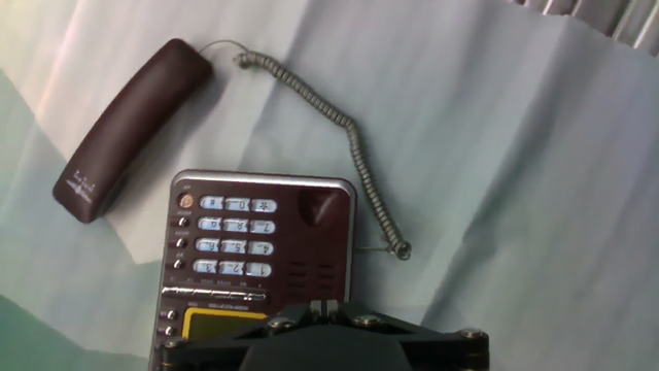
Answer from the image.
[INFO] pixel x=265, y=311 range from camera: 0.372 meters
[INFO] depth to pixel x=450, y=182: 0.414 meters
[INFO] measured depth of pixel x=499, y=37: 0.406 meters
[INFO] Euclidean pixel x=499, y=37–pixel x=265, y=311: 0.305 meters
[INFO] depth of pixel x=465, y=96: 0.410 meters
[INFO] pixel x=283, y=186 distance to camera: 0.375 meters
